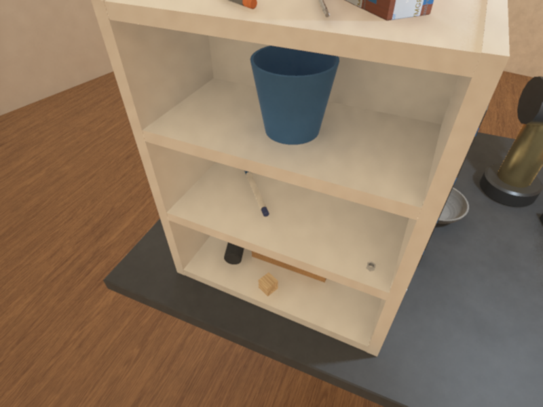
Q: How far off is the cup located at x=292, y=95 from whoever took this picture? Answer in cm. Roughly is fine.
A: 33
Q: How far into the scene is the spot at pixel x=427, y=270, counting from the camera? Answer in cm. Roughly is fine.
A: 60
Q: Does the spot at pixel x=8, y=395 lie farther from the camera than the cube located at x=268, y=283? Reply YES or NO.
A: YES
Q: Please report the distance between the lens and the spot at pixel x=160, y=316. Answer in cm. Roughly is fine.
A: 141
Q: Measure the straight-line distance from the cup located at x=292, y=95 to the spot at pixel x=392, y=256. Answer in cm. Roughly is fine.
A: 23
